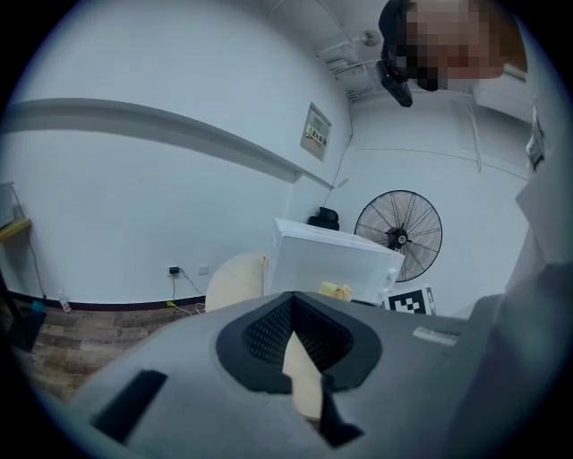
What is the distance between the point at (234,269) and the microwave @ (337,261), measured point to point? Roughly 43.5 centimeters
Estimate the distance between the camera and the microwave @ (337,261). Roughly 33.9 centimeters
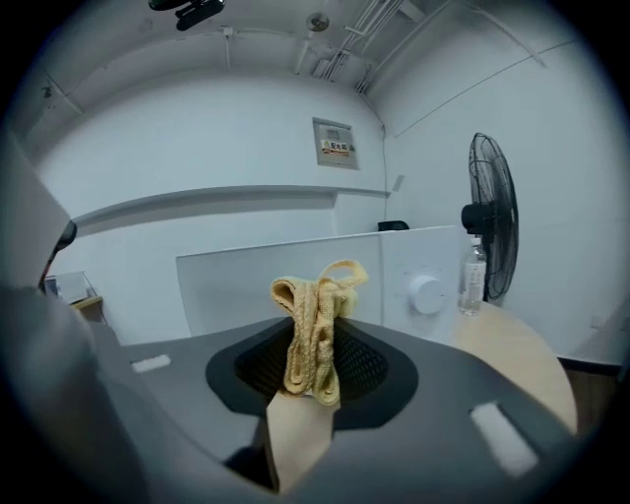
What is the distance between the white knob @ (426,293) and the point at (196,198), measured point to point? Roughly 143.2 centimeters
Estimate the distance between the camera and the white knob @ (426,293). Roughly 12.8 centimeters
